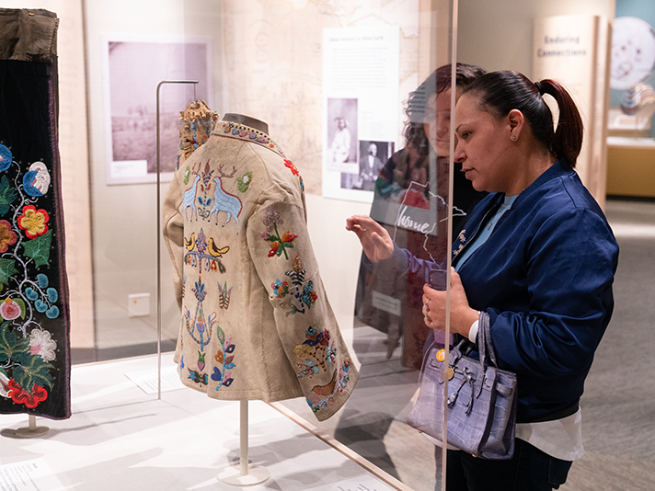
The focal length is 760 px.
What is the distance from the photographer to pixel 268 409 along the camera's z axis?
79.7 inches

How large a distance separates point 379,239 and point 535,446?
1.90 feet

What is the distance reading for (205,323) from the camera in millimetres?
1770

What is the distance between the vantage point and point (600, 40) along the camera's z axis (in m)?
5.24

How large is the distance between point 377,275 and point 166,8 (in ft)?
2.77

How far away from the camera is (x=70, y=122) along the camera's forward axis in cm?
176

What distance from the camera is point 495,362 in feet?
5.40

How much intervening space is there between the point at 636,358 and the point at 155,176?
4.12 m

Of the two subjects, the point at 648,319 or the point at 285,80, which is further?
the point at 648,319

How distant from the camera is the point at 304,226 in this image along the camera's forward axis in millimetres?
1719

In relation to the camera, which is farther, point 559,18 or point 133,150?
point 559,18

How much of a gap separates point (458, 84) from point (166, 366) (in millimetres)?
1017

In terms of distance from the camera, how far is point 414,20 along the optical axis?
171cm

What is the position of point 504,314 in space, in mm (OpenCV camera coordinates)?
(380, 149, 1627)

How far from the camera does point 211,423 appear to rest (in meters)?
1.90

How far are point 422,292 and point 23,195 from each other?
0.92 meters

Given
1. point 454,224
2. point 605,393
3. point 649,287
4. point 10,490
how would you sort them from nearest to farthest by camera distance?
point 10,490, point 454,224, point 605,393, point 649,287

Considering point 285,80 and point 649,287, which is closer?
point 285,80

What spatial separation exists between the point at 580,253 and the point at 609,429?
8.80 feet

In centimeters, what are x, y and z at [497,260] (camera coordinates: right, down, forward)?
(37, 3, 164)

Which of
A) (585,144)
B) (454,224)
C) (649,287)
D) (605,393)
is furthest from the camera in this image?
(649,287)

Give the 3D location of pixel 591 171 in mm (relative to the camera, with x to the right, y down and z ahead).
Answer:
(1890, -529, 5423)

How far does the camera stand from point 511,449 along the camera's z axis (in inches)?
64.5
